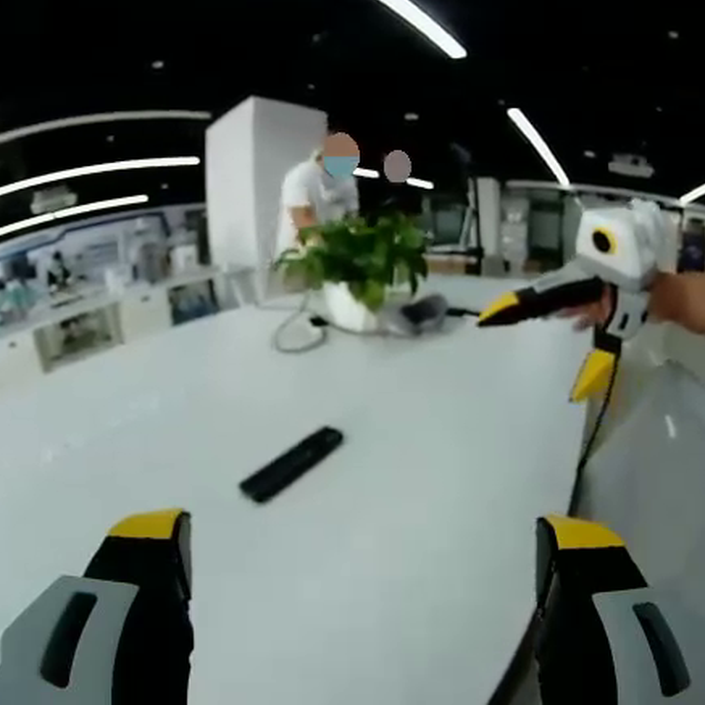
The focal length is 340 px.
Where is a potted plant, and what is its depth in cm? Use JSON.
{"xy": [355, 260], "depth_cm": 74.1}
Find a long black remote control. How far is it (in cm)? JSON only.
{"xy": [315, 447], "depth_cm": 39.5}
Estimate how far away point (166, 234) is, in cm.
394.6
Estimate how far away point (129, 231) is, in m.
3.583
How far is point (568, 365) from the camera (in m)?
0.585
